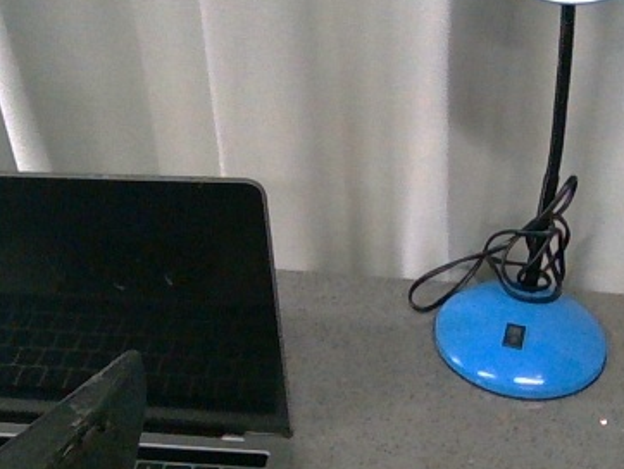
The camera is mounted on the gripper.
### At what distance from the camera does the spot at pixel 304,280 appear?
About 66.4 cm from the camera.

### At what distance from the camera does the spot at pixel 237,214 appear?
About 36.5 cm from the camera.

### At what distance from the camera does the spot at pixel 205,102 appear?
About 62.7 cm from the camera.

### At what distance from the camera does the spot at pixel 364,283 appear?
About 65.3 cm from the camera.

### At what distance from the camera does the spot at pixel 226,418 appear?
About 47.3 cm from the camera.

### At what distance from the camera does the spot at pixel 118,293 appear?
About 41.1 cm from the camera.

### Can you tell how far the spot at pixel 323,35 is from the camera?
I'd estimate 55.7 cm.

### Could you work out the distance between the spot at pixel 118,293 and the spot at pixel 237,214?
Roughly 9.8 cm in a straight line.

